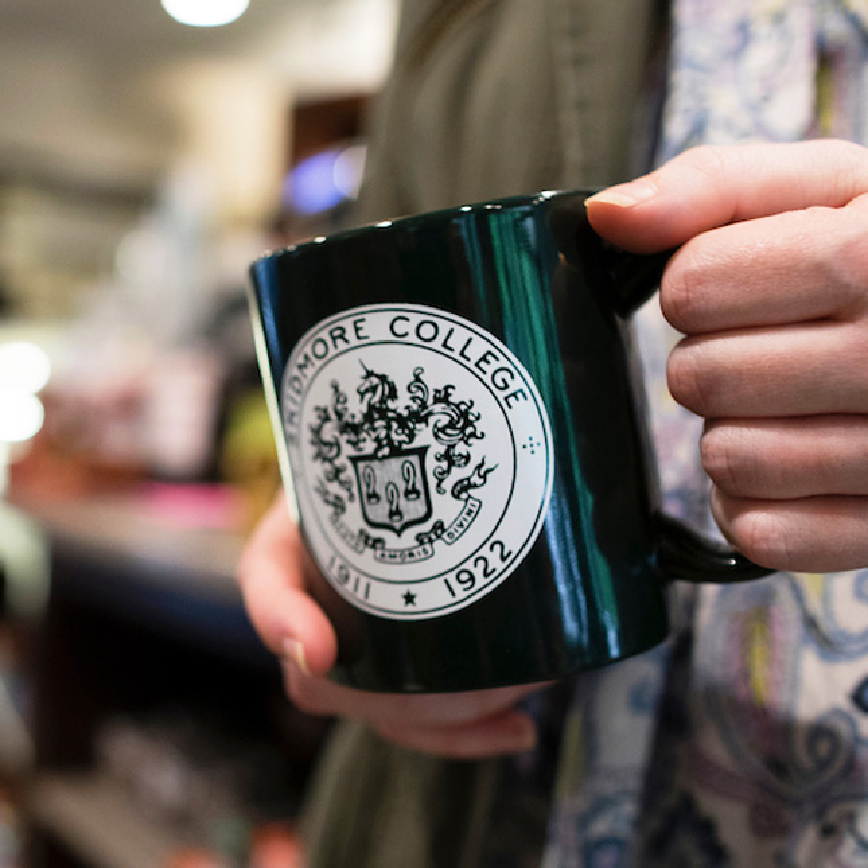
Question: the green ceramic mug near x=474, y=446 how wide
Use cm.
Answer: The estimated width of the green ceramic mug near x=474, y=446 is 7.6 cm.

Question: Width across the mug handle, please. Use cm.
Answer: The real width of the mug handle is roughly 2.8 cm.

Question: Give the true size of the mug handle along its longest axis. Use cm.
Answer: The estimate for the length of the mug handle is 8.1 cm.

Question: how long the mug rim in real life
Use cm.
Answer: The physical length of the mug rim comes to roughly 7.1 cm.

Question: What's the distance to the green ceramic mug near x=474, y=446 from the camera position (cm)?
Answer: Along the camera's viewing axis, the green ceramic mug near x=474, y=446 is 24.2 cm out.

